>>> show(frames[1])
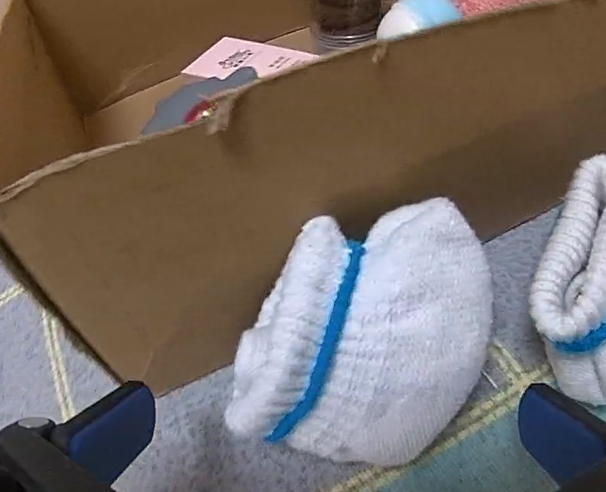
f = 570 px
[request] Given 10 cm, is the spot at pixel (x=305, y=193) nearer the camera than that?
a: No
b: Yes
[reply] a: No
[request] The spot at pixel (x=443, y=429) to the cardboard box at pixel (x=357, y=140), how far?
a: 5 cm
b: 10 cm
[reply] b: 10 cm
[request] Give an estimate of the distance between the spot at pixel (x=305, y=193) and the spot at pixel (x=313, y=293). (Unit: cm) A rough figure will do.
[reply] 3 cm
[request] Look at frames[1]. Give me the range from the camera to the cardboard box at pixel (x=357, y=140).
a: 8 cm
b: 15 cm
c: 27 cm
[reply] b: 15 cm
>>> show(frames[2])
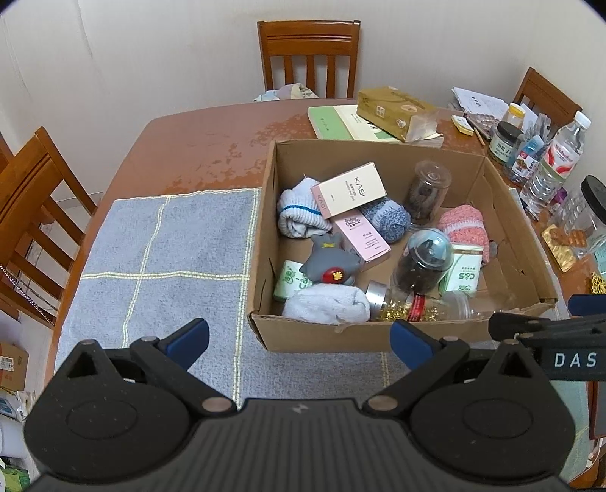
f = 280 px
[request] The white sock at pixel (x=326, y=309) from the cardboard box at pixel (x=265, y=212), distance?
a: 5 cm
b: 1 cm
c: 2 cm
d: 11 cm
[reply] d: 11 cm
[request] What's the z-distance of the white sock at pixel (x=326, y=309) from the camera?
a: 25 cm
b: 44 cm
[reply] a: 25 cm
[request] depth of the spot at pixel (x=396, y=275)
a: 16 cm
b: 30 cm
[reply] b: 30 cm
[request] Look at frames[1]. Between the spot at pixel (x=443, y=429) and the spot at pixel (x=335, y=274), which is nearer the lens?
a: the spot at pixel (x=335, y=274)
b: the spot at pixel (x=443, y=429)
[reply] a: the spot at pixel (x=335, y=274)
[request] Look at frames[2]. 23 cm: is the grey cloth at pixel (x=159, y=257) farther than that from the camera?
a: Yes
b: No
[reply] a: Yes
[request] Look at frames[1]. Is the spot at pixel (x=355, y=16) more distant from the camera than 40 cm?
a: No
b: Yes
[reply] a: No
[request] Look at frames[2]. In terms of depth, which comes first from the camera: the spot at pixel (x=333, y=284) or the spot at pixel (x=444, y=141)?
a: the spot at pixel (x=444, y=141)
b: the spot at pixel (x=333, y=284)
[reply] b: the spot at pixel (x=333, y=284)
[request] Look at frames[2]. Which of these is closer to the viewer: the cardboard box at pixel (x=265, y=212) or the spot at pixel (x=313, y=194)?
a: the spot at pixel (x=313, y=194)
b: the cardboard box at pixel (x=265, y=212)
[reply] b: the cardboard box at pixel (x=265, y=212)
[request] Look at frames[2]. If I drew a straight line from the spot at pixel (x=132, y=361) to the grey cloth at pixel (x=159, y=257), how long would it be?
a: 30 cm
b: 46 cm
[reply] a: 30 cm
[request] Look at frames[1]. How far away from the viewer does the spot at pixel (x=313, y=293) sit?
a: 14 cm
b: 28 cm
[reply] a: 14 cm
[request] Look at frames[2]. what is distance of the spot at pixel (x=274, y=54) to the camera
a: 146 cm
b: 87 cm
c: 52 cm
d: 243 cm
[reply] b: 87 cm
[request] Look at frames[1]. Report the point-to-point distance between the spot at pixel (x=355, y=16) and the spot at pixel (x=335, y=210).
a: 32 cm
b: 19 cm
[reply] b: 19 cm
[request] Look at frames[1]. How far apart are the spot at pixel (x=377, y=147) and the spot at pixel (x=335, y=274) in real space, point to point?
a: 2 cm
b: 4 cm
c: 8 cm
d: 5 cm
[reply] b: 4 cm
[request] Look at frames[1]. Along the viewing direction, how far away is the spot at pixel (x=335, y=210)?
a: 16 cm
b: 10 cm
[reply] a: 16 cm
